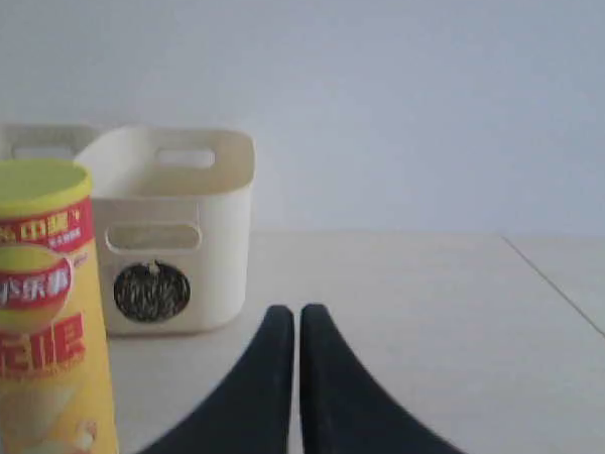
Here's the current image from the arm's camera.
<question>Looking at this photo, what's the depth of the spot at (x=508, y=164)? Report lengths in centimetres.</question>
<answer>Approximately 67.6cm.</answer>
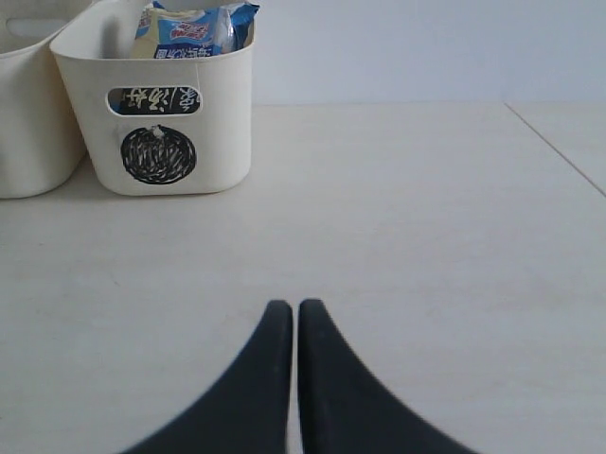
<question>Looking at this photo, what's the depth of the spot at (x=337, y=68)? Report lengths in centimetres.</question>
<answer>Approximately 63.9cm.</answer>
